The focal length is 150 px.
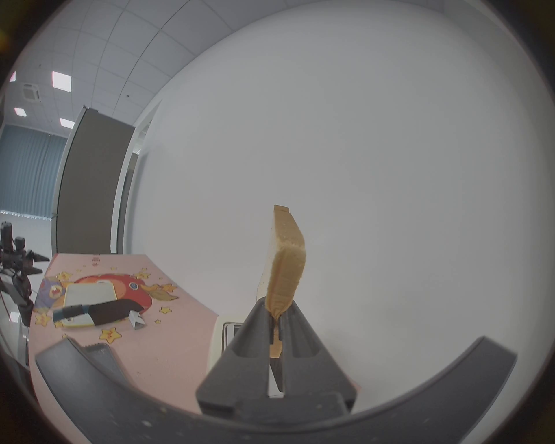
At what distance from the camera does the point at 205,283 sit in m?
0.475

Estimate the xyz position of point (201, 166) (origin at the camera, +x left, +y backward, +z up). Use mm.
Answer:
(304, -548, 222)

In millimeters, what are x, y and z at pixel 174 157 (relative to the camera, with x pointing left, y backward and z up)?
(569, -692, 355)

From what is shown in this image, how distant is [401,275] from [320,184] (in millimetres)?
264

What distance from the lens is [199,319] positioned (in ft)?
1.283

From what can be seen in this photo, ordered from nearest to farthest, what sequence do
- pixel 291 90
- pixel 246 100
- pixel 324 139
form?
pixel 324 139
pixel 291 90
pixel 246 100

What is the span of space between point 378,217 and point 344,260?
0.114 metres

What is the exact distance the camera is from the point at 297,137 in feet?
1.218

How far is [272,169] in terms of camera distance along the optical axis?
1.313ft

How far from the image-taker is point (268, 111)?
41.9 centimetres

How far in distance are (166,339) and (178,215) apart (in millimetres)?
489

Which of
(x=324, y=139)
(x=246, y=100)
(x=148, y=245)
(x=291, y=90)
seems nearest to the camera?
(x=324, y=139)

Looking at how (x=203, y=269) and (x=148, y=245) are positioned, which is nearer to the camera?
(x=203, y=269)

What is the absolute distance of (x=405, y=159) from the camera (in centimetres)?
25.2

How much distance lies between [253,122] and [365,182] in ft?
1.307

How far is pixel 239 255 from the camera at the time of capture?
1.373 feet

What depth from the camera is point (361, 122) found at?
29.7 centimetres

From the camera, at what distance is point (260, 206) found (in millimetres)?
404

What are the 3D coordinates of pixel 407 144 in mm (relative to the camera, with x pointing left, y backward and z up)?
(-296, -249, 175)

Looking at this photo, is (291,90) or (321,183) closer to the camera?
(321,183)

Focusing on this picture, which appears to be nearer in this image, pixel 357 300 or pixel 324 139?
pixel 357 300

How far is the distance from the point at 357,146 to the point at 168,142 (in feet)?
3.532

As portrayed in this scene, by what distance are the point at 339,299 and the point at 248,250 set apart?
0.260 metres
